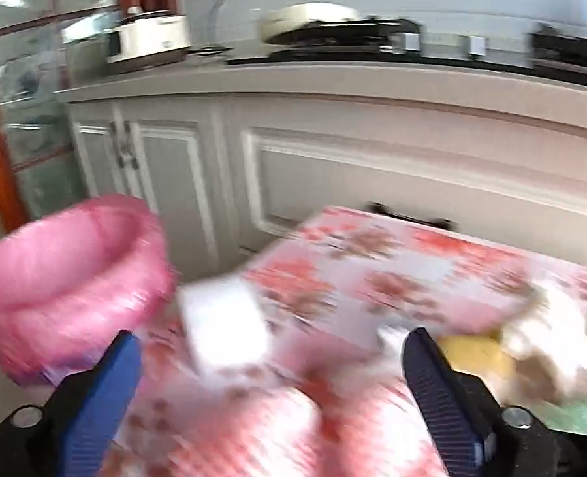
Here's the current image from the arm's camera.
Estimate the distance that separates point (x=78, y=29) and point (x=366, y=129). Answer in centimeters. Tell me briefly.
roughly 131.9 cm
Point (x=95, y=23) or point (x=437, y=408): which one is nearer the camera? Tell me briefly.
Going with point (x=437, y=408).
I'm trying to figure out if point (x=366, y=129) or point (x=78, y=29) is closer to the camera. Which? Tell me briefly.
Point (x=366, y=129), it seems.
Can you tell me which is farther away, point (x=547, y=37) or point (x=539, y=334)? Answer in a sentence.
It's point (x=547, y=37).
